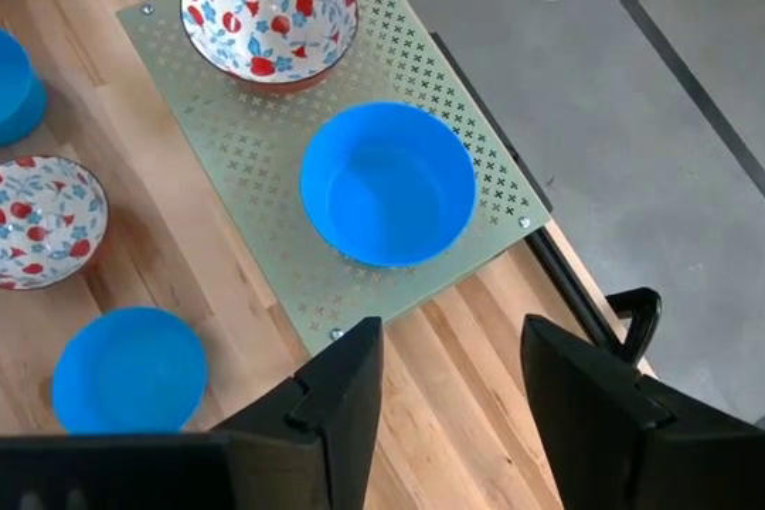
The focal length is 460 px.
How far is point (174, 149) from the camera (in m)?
0.480
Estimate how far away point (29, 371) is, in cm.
41.2
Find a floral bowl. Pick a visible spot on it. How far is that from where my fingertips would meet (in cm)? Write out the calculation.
Where the fingertips would meet: pixel (456, 333), depth ≈ 10.9 cm
Floral bowl: pixel (31, 214), depth ≈ 42.8 cm
Forward = object depth − fingertip depth = 42.8 − 10.9 = 31.9 cm
Right of the fingertips ≈ -37.0 cm
Down from the fingertips ≈ -5.7 cm
Distance = √(forward² + right² + down²) = √(31.9² + (-37.0)² + (-5.7)²) = 49.2 cm
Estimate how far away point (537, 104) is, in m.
1.582
